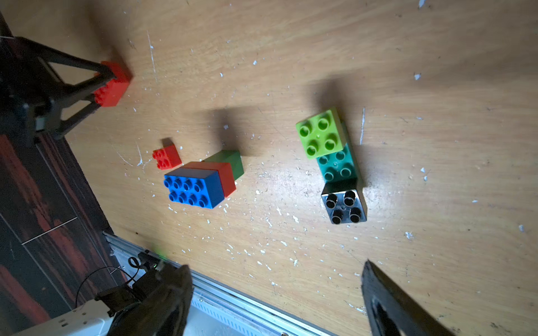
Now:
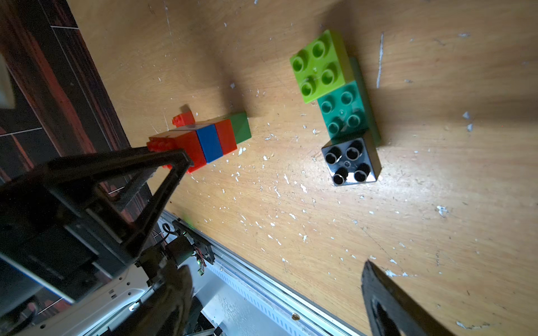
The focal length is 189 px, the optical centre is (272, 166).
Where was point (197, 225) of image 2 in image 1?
[172, 256]
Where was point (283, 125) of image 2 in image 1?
[277, 165]
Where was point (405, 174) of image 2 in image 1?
[382, 208]
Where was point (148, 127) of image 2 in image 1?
[113, 155]
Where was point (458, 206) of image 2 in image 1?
[419, 232]
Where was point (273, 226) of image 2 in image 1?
[263, 253]
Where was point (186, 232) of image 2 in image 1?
[157, 265]
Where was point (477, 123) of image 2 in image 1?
[429, 175]
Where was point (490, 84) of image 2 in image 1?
[437, 151]
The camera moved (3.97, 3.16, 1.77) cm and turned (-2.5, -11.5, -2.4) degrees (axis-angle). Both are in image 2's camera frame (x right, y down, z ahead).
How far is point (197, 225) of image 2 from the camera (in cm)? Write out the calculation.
Match in image 1: (172, 256)
Lens distortion: small, but non-square pixels can throw off triangulation
Estimated depth ≈ 49.8 cm
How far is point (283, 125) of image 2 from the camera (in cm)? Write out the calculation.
Match in image 1: (277, 165)
Lens distortion: small
Without the rotation = (277, 165) rotated by (2.5, 11.5, 2.4) degrees = (316, 158)
Disparity in x = 316 − 283 = 33 px
Pixels from centre = 316 − 272 = 44 px
Depth = (focal length × move right − pixels from centre × move ahead) ÷ disparity = (189 × 3.97 − 44 × 1.77) ÷ 33 = (750.33 − 77.88) ÷ 33 = 672.45 ÷ 33 = 20.4 cm
